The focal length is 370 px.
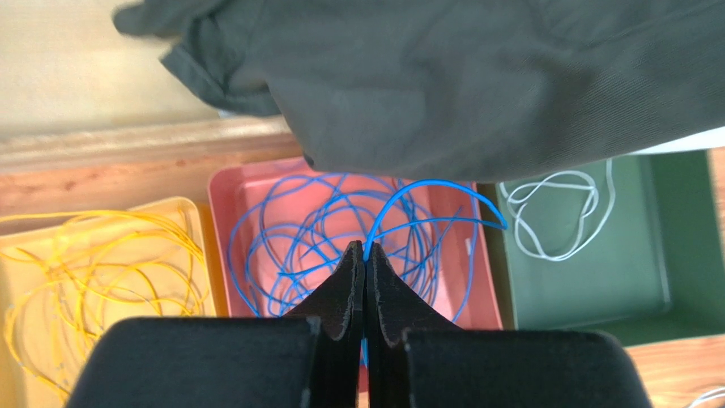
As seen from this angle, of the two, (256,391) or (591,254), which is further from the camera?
(591,254)

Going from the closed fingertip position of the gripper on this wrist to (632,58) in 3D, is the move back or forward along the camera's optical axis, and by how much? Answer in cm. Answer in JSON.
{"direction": "back", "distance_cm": 3.6}

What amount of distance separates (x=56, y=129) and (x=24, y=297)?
14.5 centimetres

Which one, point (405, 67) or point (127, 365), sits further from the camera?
point (405, 67)

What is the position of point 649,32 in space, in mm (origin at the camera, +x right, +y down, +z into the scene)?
(86, -53, 110)

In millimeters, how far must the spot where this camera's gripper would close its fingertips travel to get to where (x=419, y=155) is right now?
62

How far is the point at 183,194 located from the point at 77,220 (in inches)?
3.58

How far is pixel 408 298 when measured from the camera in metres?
0.09

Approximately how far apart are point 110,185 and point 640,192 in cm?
49.2

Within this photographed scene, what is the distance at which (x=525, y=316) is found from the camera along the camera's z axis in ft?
1.11

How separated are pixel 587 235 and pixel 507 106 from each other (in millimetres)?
259

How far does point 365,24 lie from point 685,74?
16.4 centimetres

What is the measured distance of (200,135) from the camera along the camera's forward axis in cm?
27.9

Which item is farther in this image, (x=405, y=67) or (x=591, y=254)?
(x=591, y=254)

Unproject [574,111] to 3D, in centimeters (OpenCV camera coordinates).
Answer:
(7.4, -3.4, 13.1)

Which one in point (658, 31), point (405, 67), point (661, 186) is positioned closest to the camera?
point (658, 31)

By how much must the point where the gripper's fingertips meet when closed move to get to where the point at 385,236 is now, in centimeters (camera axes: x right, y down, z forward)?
(1.7, 0.7, 18.3)

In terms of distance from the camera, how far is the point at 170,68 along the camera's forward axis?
267 millimetres

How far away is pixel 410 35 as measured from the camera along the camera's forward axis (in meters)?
0.20

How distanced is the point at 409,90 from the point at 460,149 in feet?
0.13

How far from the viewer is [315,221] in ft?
1.07

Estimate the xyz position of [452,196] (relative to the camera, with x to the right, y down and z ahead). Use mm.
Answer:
(73, -9, 315)

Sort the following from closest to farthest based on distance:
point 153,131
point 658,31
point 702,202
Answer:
1. point 658,31
2. point 153,131
3. point 702,202

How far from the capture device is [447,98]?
0.17 m

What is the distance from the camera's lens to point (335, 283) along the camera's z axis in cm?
9.9

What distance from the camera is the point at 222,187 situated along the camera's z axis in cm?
29.0

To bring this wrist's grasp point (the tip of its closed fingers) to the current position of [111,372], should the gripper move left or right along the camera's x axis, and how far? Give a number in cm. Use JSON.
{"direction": "left", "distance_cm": 2.0}
